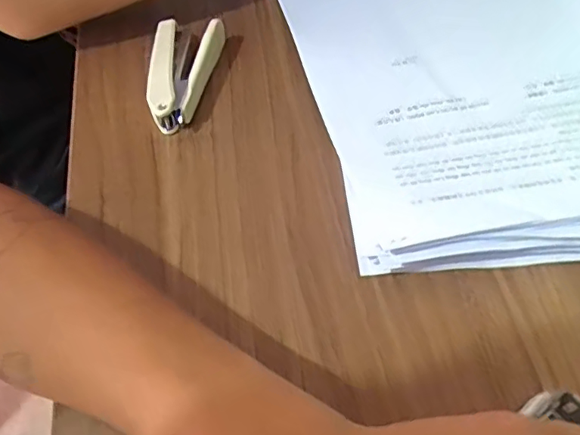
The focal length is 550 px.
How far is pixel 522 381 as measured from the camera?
0.271m

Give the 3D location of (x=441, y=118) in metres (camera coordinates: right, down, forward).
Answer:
(0.090, -0.059, 0.342)

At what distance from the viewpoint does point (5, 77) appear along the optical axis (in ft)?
1.500

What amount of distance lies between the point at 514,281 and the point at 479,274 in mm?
17

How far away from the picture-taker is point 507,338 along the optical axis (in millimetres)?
281

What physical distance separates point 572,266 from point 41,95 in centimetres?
44.5

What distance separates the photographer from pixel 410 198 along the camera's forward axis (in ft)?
0.979

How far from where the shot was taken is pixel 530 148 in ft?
1.079

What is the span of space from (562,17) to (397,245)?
235mm

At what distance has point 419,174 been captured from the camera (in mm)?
314

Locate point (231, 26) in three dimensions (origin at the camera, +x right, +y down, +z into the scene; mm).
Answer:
(-44, -141, 410)

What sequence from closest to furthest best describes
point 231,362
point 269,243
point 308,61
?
point 231,362
point 269,243
point 308,61

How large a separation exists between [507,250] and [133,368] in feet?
0.636

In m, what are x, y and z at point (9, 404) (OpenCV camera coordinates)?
(-0.535, 0.357, 1.012)

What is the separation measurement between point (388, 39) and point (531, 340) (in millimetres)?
214

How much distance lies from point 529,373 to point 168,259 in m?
0.189

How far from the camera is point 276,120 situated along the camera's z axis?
14.29 inches

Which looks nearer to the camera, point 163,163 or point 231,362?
point 231,362

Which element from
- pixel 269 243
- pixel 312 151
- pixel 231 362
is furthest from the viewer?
pixel 312 151

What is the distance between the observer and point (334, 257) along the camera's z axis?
302 mm

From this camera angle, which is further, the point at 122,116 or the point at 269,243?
the point at 122,116

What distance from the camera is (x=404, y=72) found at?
1.198 feet

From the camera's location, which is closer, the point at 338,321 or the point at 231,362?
the point at 231,362
